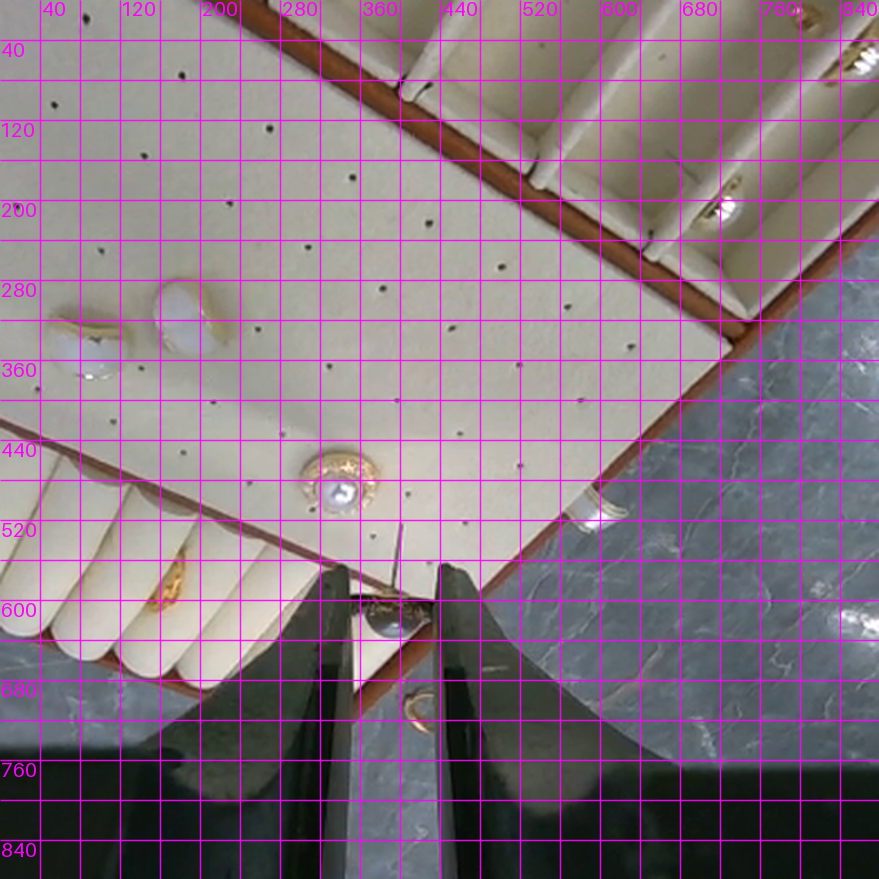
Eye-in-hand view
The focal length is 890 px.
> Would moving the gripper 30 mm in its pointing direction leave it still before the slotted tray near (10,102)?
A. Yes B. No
A
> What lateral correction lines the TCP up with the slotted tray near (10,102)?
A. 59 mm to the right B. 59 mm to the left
B
